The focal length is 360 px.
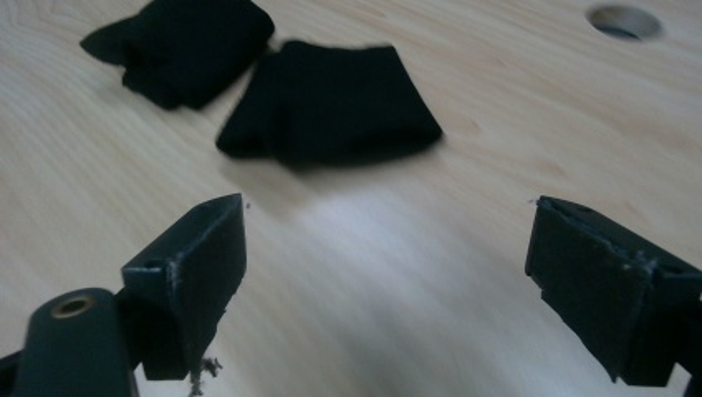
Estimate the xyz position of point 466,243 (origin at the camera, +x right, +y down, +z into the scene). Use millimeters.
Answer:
(53, 21, 163)

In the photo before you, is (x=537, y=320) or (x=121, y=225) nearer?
(x=537, y=320)

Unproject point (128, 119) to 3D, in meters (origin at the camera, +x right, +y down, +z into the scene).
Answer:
(-0.134, -0.047, 0.216)

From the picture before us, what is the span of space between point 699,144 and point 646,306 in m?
0.20

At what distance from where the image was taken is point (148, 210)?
7.00 inches

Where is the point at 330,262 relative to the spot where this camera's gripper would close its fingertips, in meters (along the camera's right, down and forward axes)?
(-0.018, 0.022, 0.048)

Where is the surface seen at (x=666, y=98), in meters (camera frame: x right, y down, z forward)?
(0.191, -0.060, 0.216)

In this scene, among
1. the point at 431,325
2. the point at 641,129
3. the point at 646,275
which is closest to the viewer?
the point at 646,275

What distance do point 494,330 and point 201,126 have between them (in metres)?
0.19

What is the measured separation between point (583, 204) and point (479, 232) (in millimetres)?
56

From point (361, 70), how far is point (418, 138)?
53 mm

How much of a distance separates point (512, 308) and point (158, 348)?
5.14 inches

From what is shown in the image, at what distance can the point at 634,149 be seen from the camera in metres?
0.19

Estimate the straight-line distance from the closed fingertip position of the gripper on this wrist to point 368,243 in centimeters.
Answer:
5.4

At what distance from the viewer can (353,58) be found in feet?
0.69

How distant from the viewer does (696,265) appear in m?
0.15

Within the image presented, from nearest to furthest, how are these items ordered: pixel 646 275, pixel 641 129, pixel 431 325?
pixel 646 275 < pixel 431 325 < pixel 641 129

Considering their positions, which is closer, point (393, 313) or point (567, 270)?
point (567, 270)

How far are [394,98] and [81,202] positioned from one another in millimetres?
170

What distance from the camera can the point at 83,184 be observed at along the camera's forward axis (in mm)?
188

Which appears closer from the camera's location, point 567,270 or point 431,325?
point 567,270

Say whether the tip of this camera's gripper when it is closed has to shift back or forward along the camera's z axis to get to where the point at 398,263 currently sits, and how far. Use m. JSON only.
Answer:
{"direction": "forward", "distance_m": 0.046}

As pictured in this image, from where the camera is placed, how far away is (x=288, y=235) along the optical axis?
0.17m

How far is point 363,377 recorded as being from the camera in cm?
13.3

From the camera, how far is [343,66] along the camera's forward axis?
206 mm

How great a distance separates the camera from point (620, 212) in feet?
0.56

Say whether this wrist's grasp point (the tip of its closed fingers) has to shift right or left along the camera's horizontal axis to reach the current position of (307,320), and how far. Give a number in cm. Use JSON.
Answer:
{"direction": "left", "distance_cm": 2.6}
